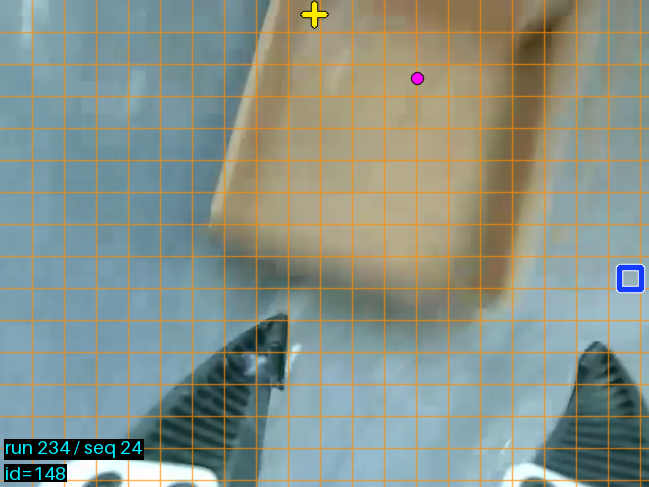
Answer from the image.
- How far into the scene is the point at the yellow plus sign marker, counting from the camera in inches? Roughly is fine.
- 10 in.
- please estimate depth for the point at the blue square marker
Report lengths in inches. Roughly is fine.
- 10 in.
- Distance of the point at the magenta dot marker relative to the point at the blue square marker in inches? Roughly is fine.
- 7 in.
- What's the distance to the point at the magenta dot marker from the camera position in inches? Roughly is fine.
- 10 in.
